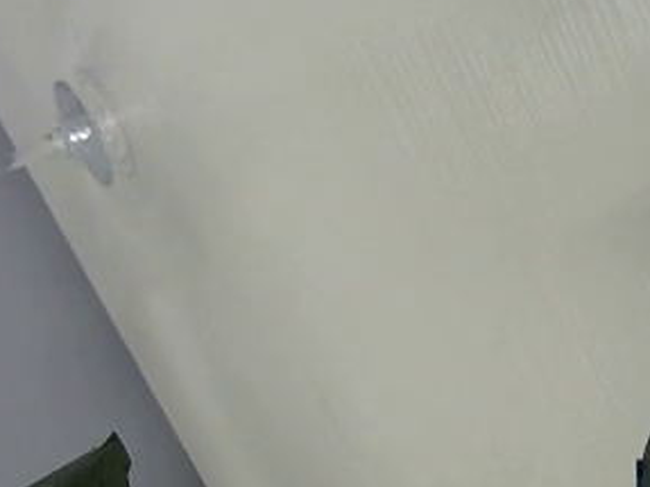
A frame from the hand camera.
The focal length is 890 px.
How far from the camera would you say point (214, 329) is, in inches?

24.4 inches

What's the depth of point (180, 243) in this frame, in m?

0.596 meters

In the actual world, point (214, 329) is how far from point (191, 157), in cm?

15.6 centimeters

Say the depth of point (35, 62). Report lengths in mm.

688 millimeters

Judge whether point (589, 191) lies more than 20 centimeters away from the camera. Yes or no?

Yes

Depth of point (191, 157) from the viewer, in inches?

19.9 inches

